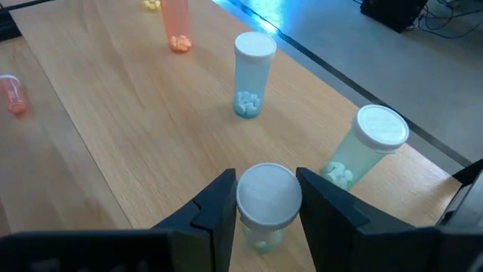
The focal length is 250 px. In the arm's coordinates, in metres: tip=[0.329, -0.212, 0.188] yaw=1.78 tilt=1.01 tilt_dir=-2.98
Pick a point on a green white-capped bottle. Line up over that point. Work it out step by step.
Green white-capped bottle: at (264, 199)
Going straight down, the gripper lands at: (270, 177)
Gap right in the picture ≈ -0.005 m
Gap up in the picture ≈ -0.014 m
Picture right, in the arm's axes = (cos(yaw), sin(yaw)) = (cos(1.78), sin(1.78)) = (-0.208, 0.978)
Picture up, in the arm's axes = (-sin(yaw), cos(yaw)) = (-0.978, -0.208)
Move = gap right · picture right + gap up · picture up = -0.005 · (-0.208, 0.978) + (-0.014) · (-0.978, -0.208) = (0.015, -0.002) m
Target = tip + move = (0.329, -0.212) + (0.015, -0.002) = (0.344, -0.214) m
Distance to move = √(0.015² + (-0.002)²) = 0.015 m
Lined up before moving (within 0.02 m)? 0.015 < 0.02, so yes
